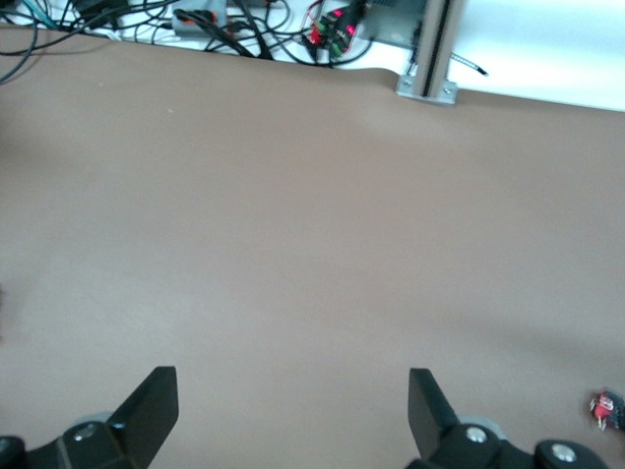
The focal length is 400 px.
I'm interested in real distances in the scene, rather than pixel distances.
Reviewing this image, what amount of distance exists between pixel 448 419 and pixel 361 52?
60.2 centimetres

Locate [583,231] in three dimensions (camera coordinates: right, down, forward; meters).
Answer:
(0.319, -0.004, 0.455)

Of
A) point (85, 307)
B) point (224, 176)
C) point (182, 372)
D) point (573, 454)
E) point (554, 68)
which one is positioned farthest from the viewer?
point (554, 68)

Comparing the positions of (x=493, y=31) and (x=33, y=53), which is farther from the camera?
(x=33, y=53)

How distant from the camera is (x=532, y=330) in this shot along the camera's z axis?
0.411m

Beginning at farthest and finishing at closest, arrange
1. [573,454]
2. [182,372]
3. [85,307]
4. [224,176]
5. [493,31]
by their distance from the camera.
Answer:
[493,31]
[224,176]
[85,307]
[182,372]
[573,454]

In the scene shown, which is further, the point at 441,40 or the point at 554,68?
the point at 554,68

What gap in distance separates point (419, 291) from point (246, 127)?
0.327 m

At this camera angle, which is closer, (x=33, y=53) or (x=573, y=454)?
(x=573, y=454)

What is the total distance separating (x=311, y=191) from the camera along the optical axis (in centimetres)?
50.7

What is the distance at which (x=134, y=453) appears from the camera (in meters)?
0.116

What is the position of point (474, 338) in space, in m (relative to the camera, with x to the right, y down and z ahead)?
(0.171, 0.110, 0.412)

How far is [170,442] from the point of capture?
0.391 metres

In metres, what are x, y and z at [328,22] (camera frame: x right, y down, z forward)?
(0.026, -0.333, 0.623)

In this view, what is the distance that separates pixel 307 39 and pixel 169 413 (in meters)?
0.619

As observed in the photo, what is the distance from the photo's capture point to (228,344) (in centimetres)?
42.9

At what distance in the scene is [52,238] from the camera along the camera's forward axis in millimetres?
507

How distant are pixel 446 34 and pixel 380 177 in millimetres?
185

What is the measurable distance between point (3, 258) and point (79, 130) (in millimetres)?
209

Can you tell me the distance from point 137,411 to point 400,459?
32.8 cm

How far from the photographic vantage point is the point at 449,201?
485 millimetres

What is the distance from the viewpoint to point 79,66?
2.125 ft

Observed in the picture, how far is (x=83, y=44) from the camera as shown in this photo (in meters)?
0.671
